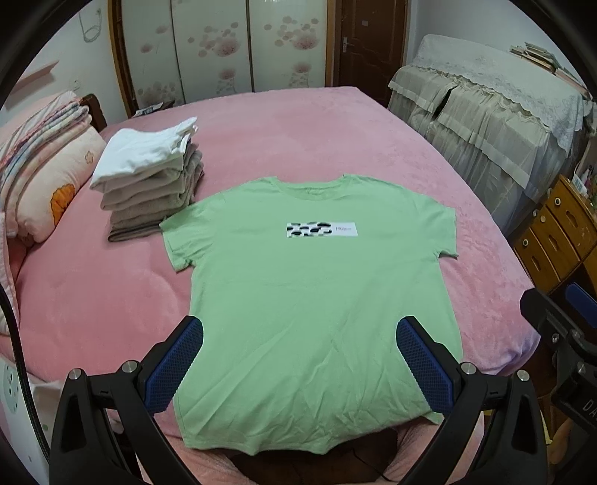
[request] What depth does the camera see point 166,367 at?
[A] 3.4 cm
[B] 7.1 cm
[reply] [B]
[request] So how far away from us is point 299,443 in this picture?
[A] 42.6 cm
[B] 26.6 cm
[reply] [B]
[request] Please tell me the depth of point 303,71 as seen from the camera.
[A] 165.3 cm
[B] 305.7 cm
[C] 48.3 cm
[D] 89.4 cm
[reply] [A]
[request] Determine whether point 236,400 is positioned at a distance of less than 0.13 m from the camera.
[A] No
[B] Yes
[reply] [A]
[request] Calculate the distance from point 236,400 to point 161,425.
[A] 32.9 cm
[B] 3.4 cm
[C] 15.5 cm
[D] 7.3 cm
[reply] [C]
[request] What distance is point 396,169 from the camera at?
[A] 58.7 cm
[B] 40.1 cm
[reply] [A]
